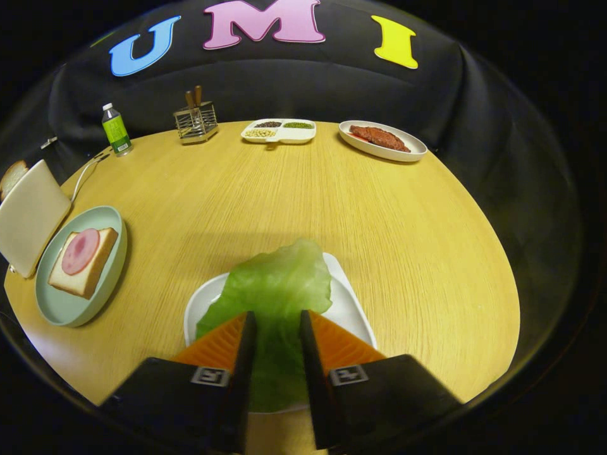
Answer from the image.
Operator: Range to point (347,299)? Measure in millimeters. Tell me briefly.
Robot: Close to 155 mm.
Operator: Tell me the distance from the camera to point (272,85). Measure in millimeters. Tell me briefly.
Robot: 472 mm, roughly.
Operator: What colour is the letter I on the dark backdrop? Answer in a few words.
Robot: Bright yellow
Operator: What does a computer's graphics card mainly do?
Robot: It processes and produces the images that are shown on the screen.
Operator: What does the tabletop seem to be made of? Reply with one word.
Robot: Wood
Operator: Which is the far one, point (232,227) or the white glossy tray located at (354,303)? Answer in a sentence.
Robot: That's point (232,227).
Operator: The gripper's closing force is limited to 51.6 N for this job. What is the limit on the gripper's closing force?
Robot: The gripper's closing force is limited to 51.6 N.
Operator: Determine the distance from point (399,122) to the white glossy tray located at (354,303). Measure in millimeters. Tell me briefly.
Robot: ~702 mm
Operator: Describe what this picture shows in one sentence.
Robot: A gripper holds a leaf of lettuce over a white dish on a table, with a toaster, a sandwich on a plate, a bottle and other food around it.
